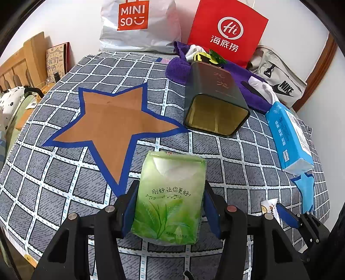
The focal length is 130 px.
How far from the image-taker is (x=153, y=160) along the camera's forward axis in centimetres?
11.1

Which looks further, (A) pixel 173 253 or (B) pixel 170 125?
(B) pixel 170 125

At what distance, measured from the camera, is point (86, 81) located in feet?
0.640

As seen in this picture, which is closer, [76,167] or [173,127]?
[76,167]

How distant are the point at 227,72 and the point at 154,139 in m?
0.183

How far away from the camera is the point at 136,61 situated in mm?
267

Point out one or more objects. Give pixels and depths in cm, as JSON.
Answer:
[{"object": "green tissue pack", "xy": [170, 196], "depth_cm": 9.6}, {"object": "brown star", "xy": [112, 127], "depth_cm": 15.7}, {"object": "bedspread", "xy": [65, 172], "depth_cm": 11.3}, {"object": "dark metal tin", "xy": [216, 103], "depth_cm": 14.3}]

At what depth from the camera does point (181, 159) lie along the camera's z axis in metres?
0.108

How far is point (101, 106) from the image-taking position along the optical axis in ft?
0.560

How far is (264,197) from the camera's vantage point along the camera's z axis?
0.496 feet

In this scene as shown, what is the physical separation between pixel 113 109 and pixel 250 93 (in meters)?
0.275

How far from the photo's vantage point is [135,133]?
16.0 centimetres

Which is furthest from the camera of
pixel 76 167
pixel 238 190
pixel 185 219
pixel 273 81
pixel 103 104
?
pixel 273 81

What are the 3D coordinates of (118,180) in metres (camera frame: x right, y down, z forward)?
(-0.054, 0.031, 0.127)

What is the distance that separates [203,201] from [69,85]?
0.289m

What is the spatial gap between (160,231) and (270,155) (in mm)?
233

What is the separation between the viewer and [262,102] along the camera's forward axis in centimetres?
24.2

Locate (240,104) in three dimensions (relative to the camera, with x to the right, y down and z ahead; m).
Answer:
(0.087, -0.057, 0.143)
